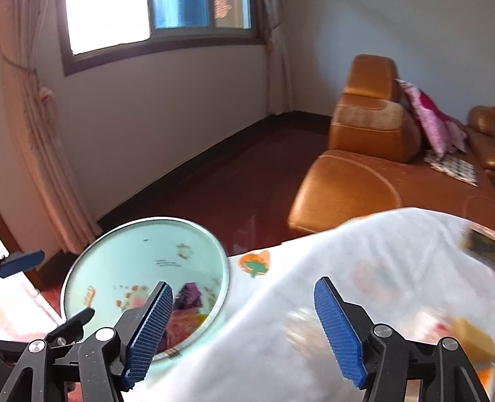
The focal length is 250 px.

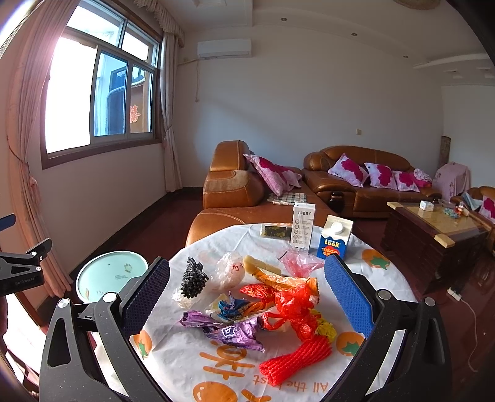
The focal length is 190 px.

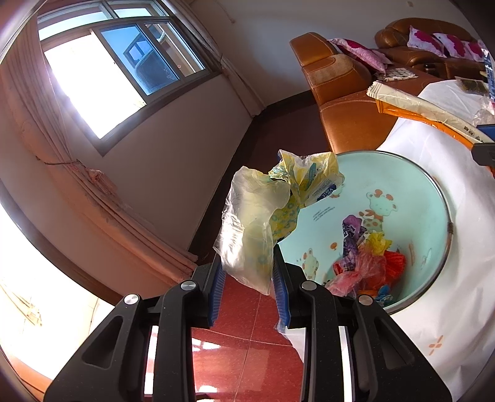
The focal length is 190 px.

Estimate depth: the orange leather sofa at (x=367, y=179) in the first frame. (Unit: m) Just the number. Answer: 0.85
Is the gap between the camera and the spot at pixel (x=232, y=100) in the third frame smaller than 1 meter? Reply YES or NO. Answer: NO
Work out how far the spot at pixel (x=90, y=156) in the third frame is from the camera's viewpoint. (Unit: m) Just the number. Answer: 0.68
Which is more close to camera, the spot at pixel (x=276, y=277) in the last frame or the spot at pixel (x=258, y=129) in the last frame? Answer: spot at pixel (x=276, y=277) in the last frame
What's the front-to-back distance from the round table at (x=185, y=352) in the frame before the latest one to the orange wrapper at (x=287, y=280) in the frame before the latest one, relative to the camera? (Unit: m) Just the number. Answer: 0.10
